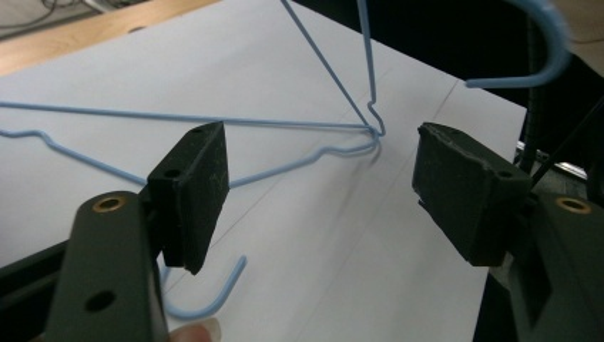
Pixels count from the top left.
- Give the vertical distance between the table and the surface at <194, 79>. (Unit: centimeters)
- Around 0.0 cm
